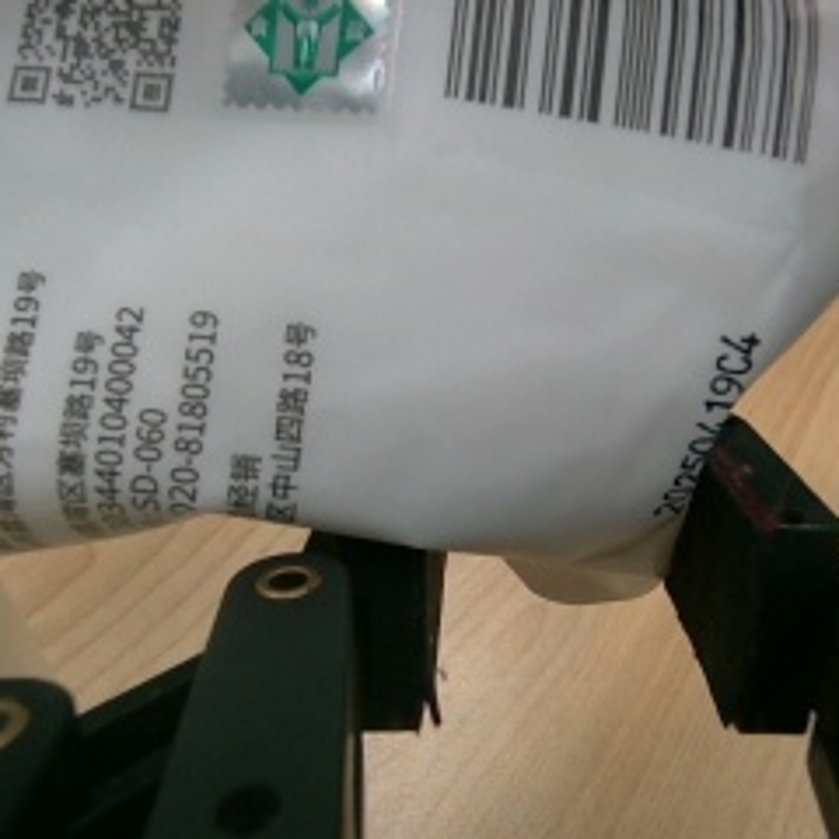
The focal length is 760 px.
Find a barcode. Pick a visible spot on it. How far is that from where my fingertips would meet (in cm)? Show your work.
Where the fingertips would meet: at (544, 470), depth: about 11.4 cm
Barcode: at (693, 71), depth: about 6.4 cm
Forward = object depth - fingertip depth = 6.4 - 11.4 = -5.0 cm
Right of the fingertips: about 0.9 cm
Down from the fingertips: about -3.7 cm
Total distance = sqrt(forward^2 + right^2 + down^2) = sqrt((-5.0)^2 + 0.9^2 + (-3.7)^2) = 6.3 cm
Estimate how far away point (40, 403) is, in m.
0.063
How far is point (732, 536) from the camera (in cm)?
7.6
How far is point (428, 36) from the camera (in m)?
0.063
